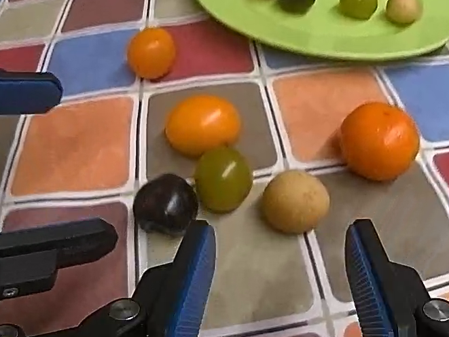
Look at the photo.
Q1. For my lab report, what is the width of the tan round fruit seen at (x=294, y=203)?
A1. about 1.1 inches

